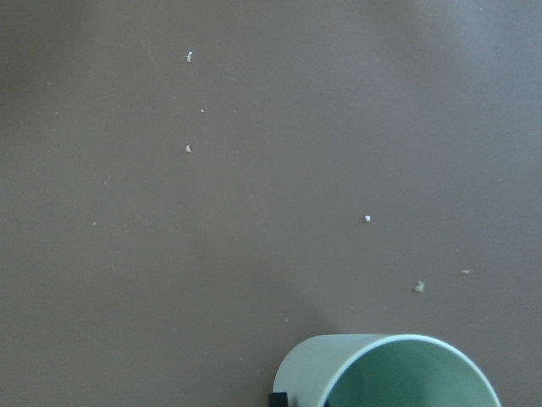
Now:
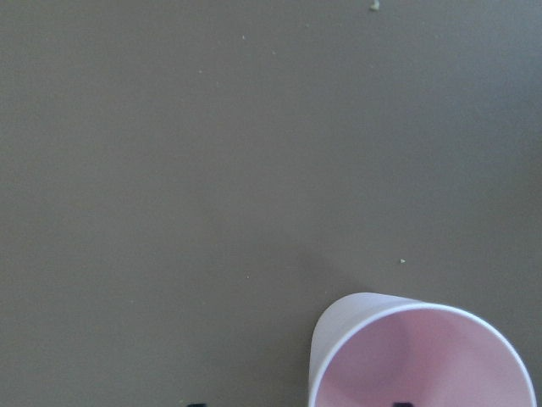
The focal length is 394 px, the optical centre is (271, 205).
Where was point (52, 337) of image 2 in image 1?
out of view
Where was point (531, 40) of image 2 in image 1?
out of view
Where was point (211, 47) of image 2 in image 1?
[255, 332]
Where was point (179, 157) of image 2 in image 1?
out of view
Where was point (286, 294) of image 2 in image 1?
out of view
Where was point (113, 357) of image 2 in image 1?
out of view
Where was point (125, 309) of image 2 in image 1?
out of view
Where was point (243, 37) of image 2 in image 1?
[288, 322]
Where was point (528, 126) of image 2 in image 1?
out of view
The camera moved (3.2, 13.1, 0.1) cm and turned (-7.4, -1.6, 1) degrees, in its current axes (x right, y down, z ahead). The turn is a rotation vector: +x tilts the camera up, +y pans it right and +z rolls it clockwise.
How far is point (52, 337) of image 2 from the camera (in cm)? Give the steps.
In image 1: out of view, so can't triangulate
Estimated depth ≈ 21.3 cm
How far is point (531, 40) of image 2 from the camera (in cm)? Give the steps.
In image 1: out of view, so can't triangulate
Estimated depth ≈ 22.4 cm
